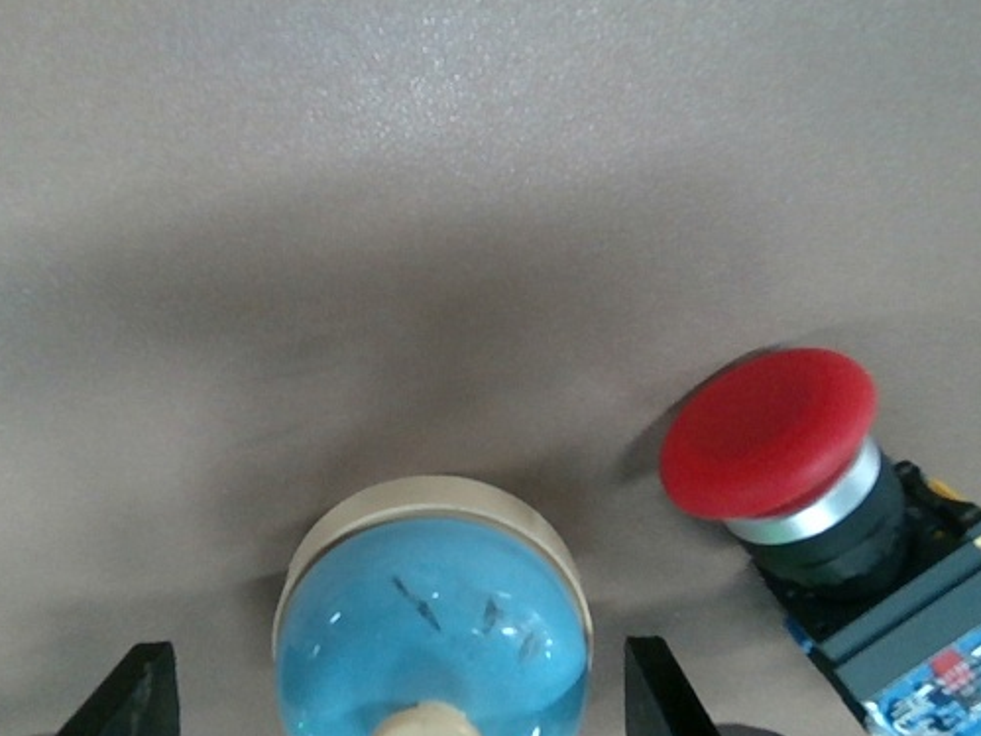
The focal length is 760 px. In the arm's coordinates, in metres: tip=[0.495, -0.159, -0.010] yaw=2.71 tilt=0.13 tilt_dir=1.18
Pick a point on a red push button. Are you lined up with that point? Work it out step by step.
Red push button: at (775, 433)
Going straight down, the gripper lands at: (400, 654)
Offset right in the picture ≈ 0.062 m
Offset up in the picture ≈ 0.059 m
Picture right, in the arm's axes = (cos(yaw), sin(yaw)) = (cos(2.71), sin(2.71)) = (-0.908, 0.418)
Picture up, in the arm's axes = (-sin(yaw), cos(yaw)) = (-0.418, -0.908)
Move = offset right · picture right + offset up · picture up = 0.062 · (-0.908, 0.418) + 0.059 · (-0.418, -0.908) = (-0.081, -0.028) m
Goal = tip + move = (0.495, -0.159) + (-0.081, -0.028) = (0.414, -0.187) m
Distance to move = √((-0.081)² + (-0.028)²) = 0.086 m
Lined up (within 0.02 m)? 0.086 ≥ 0.02, so no
